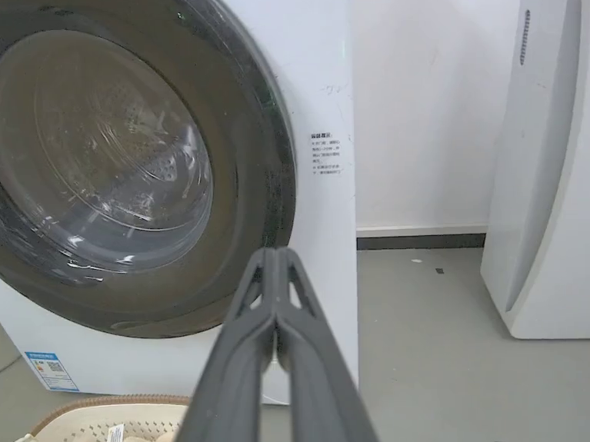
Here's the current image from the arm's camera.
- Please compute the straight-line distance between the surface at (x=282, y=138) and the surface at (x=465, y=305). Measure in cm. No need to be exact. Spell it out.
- Sixty-eight centimetres
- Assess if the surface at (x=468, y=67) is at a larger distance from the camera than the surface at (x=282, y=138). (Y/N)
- Y
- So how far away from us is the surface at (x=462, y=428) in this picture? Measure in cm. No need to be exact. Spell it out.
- Sixty-one centimetres
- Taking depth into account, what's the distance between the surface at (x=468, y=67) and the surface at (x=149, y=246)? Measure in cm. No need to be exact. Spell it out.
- Seventy-three centimetres
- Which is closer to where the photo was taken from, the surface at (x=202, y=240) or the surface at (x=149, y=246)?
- The surface at (x=202, y=240)
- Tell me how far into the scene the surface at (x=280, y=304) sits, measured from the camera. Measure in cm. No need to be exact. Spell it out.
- Nine centimetres
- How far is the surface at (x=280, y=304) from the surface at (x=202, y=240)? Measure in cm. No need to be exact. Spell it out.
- Thirty-nine centimetres
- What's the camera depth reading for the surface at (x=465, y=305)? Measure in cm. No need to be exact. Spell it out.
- Eighty-five centimetres
